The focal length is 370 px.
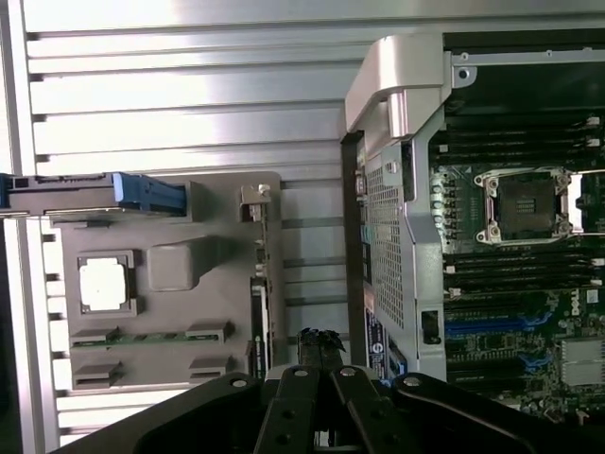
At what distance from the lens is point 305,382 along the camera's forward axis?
102 mm

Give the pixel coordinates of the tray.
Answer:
[171, 237]

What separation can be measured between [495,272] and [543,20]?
0.849 feet

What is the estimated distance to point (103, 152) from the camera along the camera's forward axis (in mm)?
369

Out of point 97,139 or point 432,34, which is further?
point 97,139

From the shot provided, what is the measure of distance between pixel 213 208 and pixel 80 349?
180 mm

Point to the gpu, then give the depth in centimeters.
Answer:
(257,323), 29.9 centimeters

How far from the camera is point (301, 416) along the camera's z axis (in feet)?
0.270

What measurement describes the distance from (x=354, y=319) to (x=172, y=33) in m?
0.335

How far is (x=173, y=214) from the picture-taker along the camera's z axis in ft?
1.032

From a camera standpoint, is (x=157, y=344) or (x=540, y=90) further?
(x=157, y=344)

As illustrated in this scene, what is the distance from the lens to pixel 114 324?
366 millimetres

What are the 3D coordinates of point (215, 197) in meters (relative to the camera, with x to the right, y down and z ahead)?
(-0.086, -0.034, 0.368)

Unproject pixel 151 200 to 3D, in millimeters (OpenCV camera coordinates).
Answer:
(-103, -21, 254)

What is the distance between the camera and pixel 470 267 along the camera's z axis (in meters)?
0.363

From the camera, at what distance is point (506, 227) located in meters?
0.364

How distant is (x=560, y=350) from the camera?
0.369 m

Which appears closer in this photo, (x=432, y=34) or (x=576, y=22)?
(x=432, y=34)

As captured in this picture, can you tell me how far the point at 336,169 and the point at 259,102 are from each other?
0.102 metres
